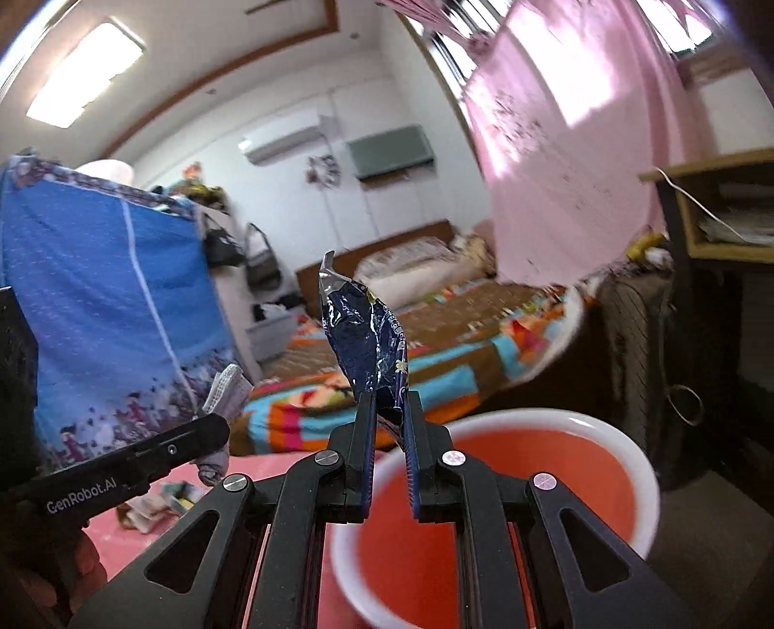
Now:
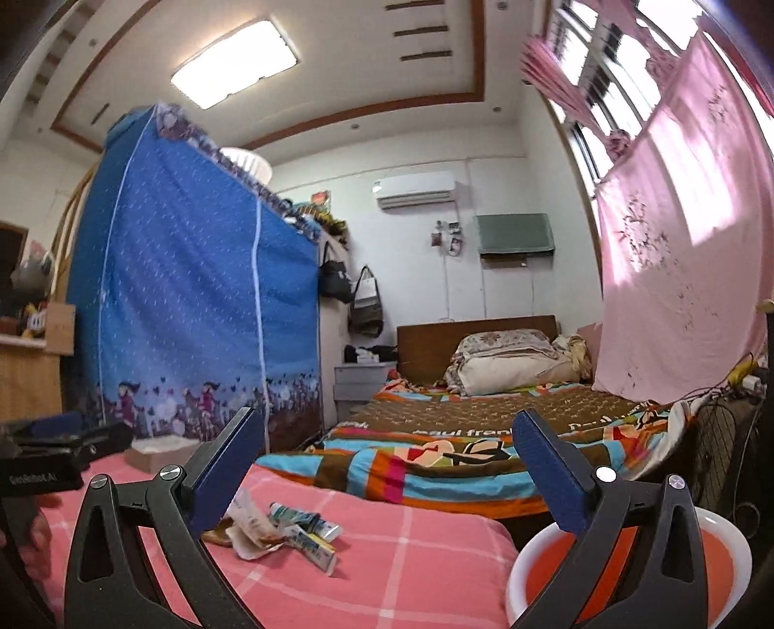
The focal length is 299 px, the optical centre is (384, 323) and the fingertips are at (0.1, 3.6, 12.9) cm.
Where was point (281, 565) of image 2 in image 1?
[165, 531]
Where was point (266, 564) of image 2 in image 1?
[156, 532]
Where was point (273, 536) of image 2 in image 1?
[159, 509]
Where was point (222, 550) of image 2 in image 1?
[133, 533]
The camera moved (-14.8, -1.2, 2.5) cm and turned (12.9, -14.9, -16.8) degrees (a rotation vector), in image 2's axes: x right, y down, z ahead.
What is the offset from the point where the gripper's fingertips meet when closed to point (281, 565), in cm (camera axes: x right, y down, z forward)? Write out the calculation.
Same point in image 1: (165, 531)
Lens distortion: too large to triangulate
Depth ≈ 17.4 cm
Right of the camera ≈ -8.5 cm
Down from the camera ≈ 20.1 cm
From the fingertips = (right, down, depth) − fingertips = (-8.5, 20.1, 17.4) − (0.1, 3.6, 12.9) = (-8.6, 16.5, 4.5) cm
Between the fingers? no
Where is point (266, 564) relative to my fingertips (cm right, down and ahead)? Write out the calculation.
Same point in image 1: (156, 532)
Lens distortion: too large to triangulate
Depth ≈ 17.1 cm
Right of the camera ≈ -9.7 cm
Down from the camera ≈ 20.0 cm
From the fingertips = (right, down, depth) − fingertips = (-9.7, 20.0, 17.1) − (0.1, 3.6, 12.9) = (-9.8, 16.4, 4.2) cm
Between the fingers? no
